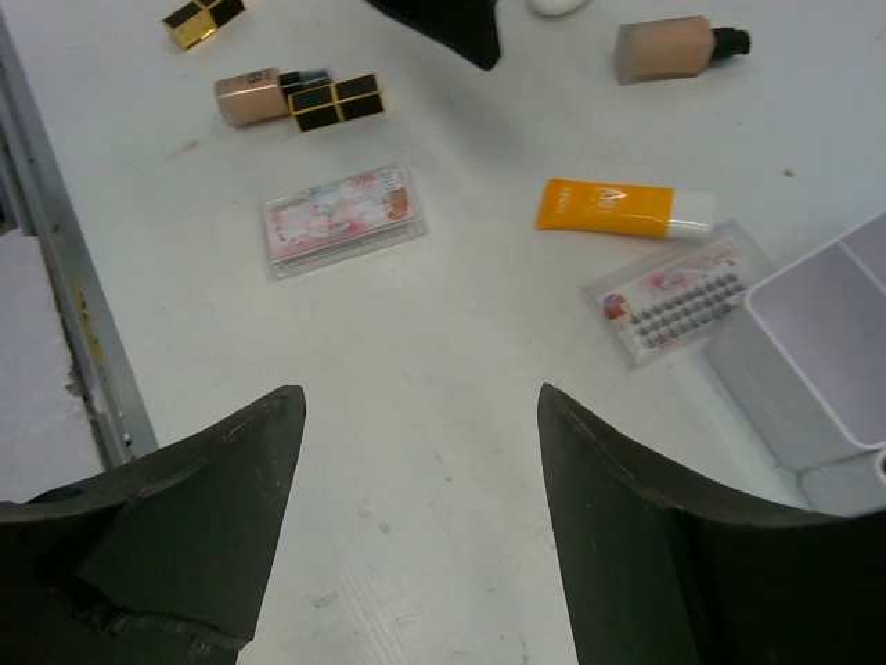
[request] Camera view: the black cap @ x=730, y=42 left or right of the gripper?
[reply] right
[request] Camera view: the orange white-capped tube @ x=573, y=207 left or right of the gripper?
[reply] right
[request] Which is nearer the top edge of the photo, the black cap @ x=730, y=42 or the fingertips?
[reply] the black cap @ x=730, y=42
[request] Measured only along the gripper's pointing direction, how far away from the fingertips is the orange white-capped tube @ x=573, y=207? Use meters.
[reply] 0.235 meters
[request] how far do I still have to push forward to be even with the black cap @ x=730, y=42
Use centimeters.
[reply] 36.3 centimeters
